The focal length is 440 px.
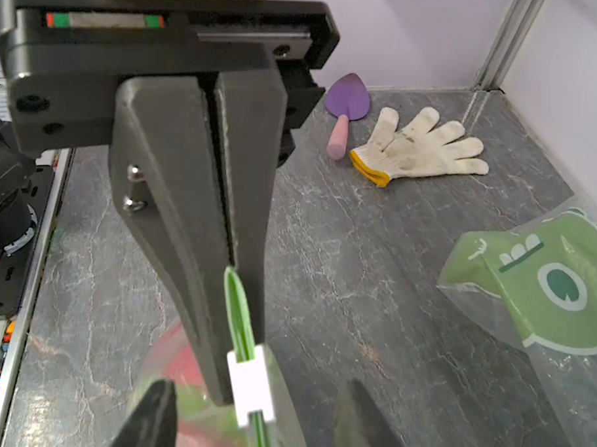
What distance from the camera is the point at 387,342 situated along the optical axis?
1.612 feet

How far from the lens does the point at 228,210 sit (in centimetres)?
11.1

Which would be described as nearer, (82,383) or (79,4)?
(79,4)

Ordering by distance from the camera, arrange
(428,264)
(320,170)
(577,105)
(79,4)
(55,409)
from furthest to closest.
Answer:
(577,105) > (320,170) > (428,264) > (55,409) > (79,4)

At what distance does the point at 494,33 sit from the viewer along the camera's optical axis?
2.511 ft

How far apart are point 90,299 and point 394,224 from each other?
37.4cm

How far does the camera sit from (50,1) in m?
0.095

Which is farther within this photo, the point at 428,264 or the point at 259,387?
the point at 428,264

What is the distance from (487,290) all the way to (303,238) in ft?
0.664

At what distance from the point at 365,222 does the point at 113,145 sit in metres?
0.483

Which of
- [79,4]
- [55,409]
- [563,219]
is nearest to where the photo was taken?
[79,4]

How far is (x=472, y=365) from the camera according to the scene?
0.491 m

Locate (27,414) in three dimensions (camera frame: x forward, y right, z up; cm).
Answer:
(39.6, -24.5, -15.8)

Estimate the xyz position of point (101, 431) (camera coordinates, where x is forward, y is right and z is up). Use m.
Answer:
(0.399, -0.176, -0.169)

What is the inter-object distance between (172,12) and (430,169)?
22.87 inches

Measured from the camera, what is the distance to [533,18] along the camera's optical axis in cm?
74.4

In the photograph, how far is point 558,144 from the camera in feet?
2.390

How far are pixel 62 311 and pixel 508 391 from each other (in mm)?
455

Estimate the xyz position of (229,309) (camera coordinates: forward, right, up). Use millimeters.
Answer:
(104, -17, -18)

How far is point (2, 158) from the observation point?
395 millimetres

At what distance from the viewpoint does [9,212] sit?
442mm

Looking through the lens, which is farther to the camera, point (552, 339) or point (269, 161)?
point (552, 339)

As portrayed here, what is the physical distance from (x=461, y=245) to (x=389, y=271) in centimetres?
9.3
